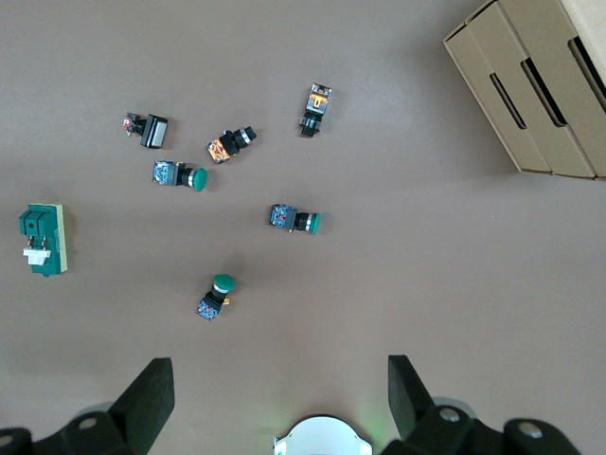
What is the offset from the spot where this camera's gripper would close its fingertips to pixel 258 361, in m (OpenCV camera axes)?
(-0.076, 0.188, 0.519)

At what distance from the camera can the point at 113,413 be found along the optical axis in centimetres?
11.4

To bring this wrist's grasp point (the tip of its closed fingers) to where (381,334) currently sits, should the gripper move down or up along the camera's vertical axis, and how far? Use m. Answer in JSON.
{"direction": "down", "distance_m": 0.131}

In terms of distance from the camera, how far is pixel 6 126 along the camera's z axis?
0.603 meters

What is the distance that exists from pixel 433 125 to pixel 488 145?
95 mm

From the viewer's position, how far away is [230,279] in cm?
63.7

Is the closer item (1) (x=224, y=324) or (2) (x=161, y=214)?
(2) (x=161, y=214)

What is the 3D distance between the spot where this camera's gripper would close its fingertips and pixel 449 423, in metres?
0.082

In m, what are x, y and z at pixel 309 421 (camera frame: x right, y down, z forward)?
(0.007, 0.366, 0.694)

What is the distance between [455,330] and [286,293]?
312 mm

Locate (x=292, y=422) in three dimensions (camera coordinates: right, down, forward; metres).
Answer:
(-0.026, 0.376, 0.709)

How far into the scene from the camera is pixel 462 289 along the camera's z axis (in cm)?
63.9

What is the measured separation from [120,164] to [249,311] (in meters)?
0.334

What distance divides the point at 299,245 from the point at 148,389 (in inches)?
20.04

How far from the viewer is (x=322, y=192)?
61.0 centimetres

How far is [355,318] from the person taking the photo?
2.159ft

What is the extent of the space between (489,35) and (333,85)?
222 millimetres

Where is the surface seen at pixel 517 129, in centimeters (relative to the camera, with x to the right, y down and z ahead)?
(30.0, -14.1, 51.4)

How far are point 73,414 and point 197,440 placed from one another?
0.252 meters

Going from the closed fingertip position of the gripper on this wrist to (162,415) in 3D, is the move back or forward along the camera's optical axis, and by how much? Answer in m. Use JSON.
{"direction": "back", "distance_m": 0.026}

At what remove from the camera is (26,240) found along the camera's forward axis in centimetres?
64.6

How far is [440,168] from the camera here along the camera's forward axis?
1.949ft

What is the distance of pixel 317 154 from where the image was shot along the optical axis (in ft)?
1.954

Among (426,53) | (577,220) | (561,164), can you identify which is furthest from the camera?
(577,220)

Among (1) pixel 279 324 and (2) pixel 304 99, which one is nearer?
(2) pixel 304 99

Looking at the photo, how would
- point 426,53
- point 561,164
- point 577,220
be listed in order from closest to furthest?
point 561,164, point 426,53, point 577,220
